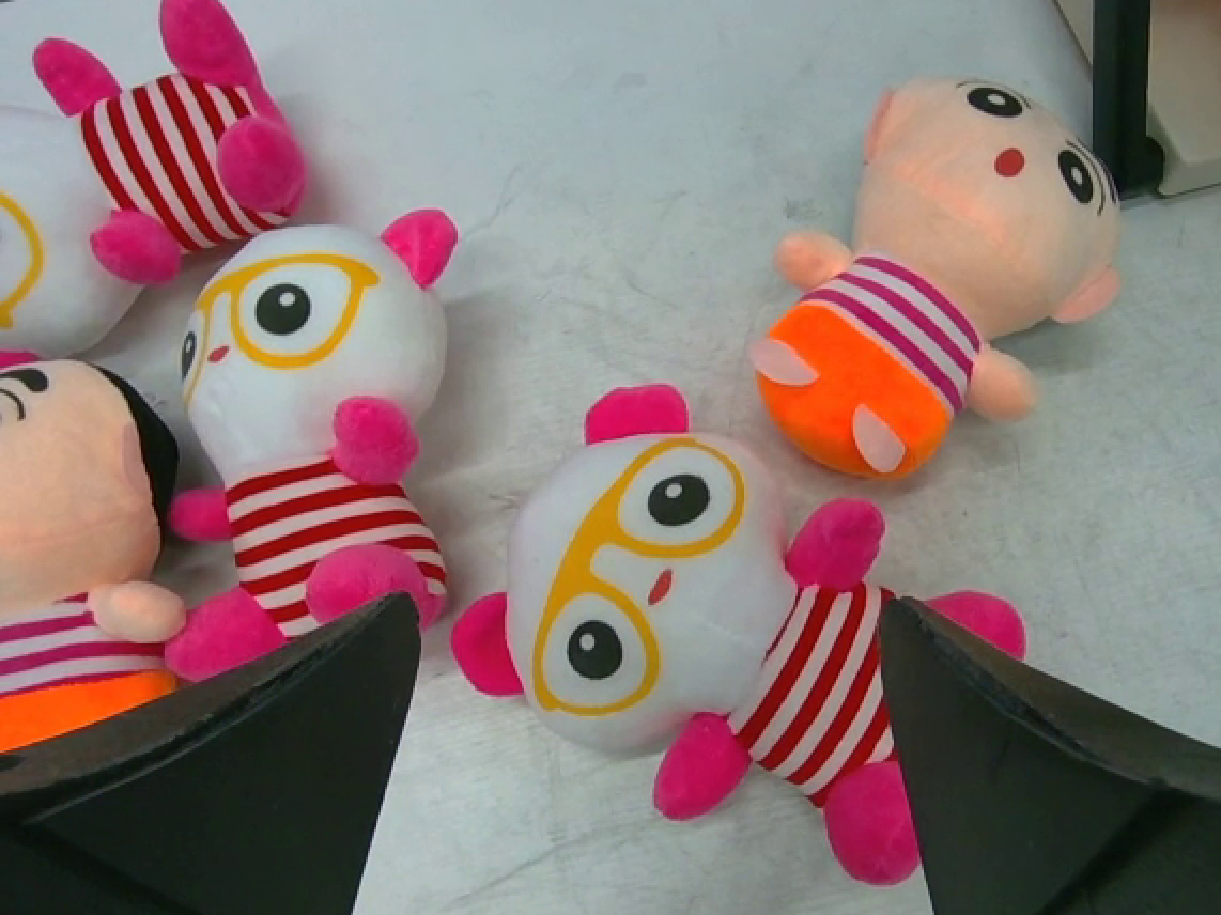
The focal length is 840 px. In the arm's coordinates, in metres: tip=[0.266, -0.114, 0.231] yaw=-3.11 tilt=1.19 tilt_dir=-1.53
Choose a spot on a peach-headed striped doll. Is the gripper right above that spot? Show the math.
Peach-headed striped doll: at (986, 208)
Spot straight below the gripper: (684, 695)
Offset right in the picture ~ 0.113 m
Offset up in the picture ~ 0.177 m
Picture right, in the arm's axes = (cos(yaw), sin(yaw)) = (cos(-3.11), sin(-3.11)) = (-1.000, -0.032)
Picture up, in the arm's axes = (-sin(yaw), cos(yaw)) = (0.032, -1.000)
Move = offset right * picture right + offset up * picture up = 0.113 * (-1.000, -0.032) + 0.177 * (0.032, -1.000) = (-0.107, -0.181) m
Goal = tip + move = (0.266, -0.114) + (-0.107, -0.181) = (0.159, -0.295) m
Distance to move = sqrt((-0.107)**2 + (-0.181)**2) = 0.210 m
Lined up (within 0.02 m)? 0.210 >= 0.02, so no
